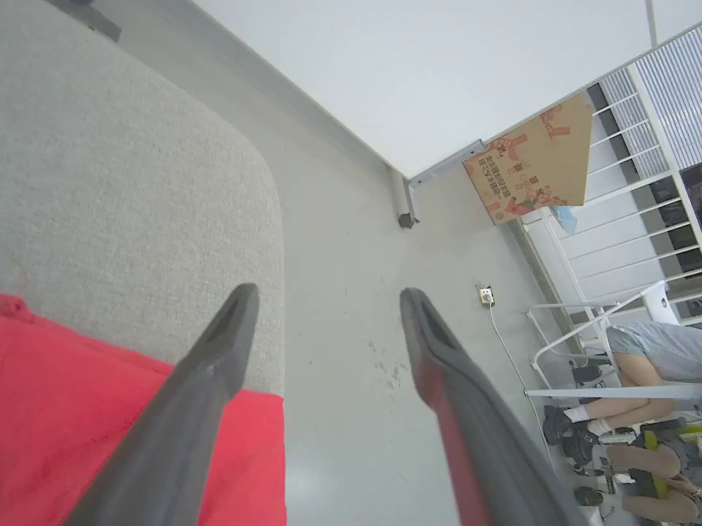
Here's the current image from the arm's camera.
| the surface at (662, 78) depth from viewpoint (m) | 2.27 |
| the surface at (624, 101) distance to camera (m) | 2.45 |
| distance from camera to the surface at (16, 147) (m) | 0.19 |
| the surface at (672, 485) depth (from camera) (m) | 2.30 |
